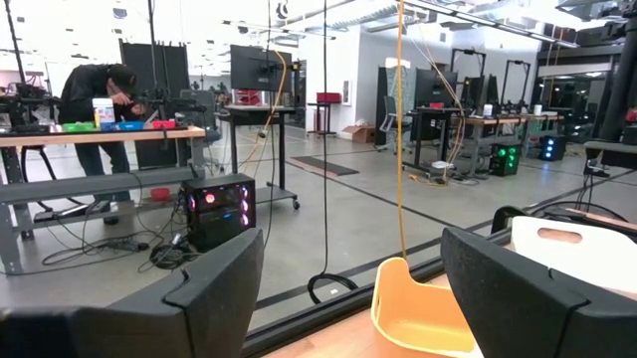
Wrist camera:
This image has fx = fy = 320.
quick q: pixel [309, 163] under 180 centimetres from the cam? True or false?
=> False.
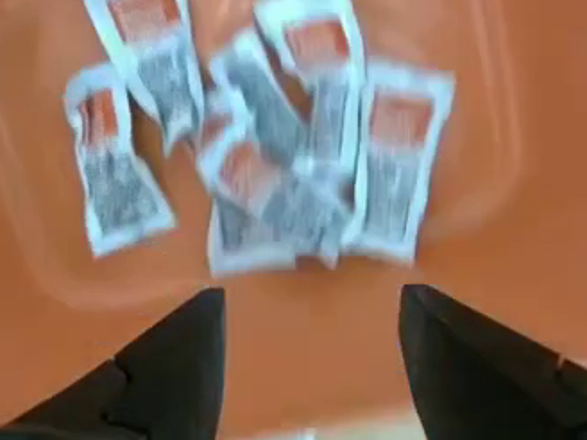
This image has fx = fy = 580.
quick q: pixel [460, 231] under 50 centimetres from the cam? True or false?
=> True.
